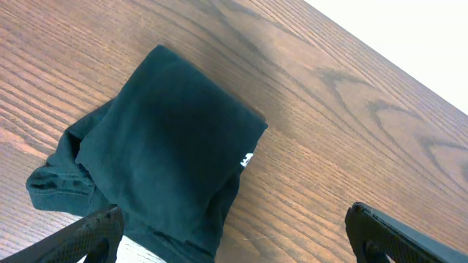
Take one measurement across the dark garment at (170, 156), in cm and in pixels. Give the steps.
True size: about 16.9 cm
Edges: (80, 119), (238, 184)
Size in pixels = sqrt((238 - 80)^2 + (184 - 119)^2) = 171 px
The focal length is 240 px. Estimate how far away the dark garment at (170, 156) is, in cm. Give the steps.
Distance from the camera = focal length * true size / size in pixels = 240 * 16.9 / 171 = 23.7 cm
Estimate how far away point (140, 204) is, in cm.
21.7
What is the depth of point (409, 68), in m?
0.38
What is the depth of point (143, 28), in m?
0.28
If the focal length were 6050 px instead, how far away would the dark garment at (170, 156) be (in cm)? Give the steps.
Distance from the camera = focal length * true size / size in pixels = 6050 * 16.9 / 171 = 597.9 cm
